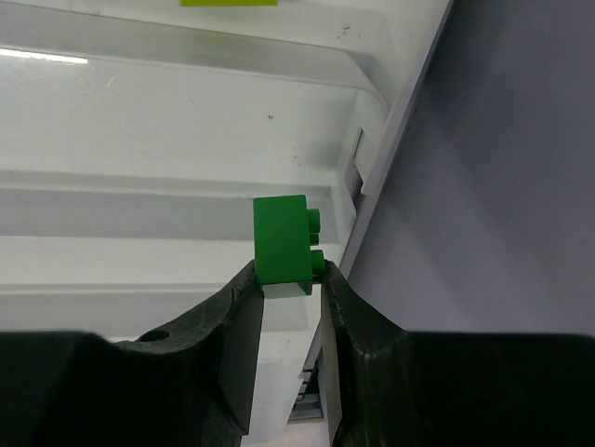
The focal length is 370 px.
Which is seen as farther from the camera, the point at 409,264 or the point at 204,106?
the point at 409,264

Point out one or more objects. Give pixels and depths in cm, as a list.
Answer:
- white tray (139, 131): 15.8 cm

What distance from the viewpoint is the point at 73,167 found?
0.538 ft

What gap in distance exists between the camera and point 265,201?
0.135m

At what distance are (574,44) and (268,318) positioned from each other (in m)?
0.199

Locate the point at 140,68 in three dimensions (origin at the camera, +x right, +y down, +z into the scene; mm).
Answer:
(-64, -59, 140)

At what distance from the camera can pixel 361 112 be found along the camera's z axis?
15.4 centimetres

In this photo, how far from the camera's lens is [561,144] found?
11.9cm

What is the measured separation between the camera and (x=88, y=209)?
0.168 m

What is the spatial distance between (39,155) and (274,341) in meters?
0.204

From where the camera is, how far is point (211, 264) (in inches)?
8.73

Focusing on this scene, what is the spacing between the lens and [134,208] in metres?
0.173

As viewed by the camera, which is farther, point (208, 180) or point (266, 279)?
point (208, 180)

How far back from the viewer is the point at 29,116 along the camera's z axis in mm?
146

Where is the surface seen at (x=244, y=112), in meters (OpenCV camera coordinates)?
(-0.026, -0.048, 0.159)

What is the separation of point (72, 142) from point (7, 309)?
13.0 cm

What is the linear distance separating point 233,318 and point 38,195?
0.461 ft

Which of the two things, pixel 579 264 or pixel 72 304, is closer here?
pixel 579 264
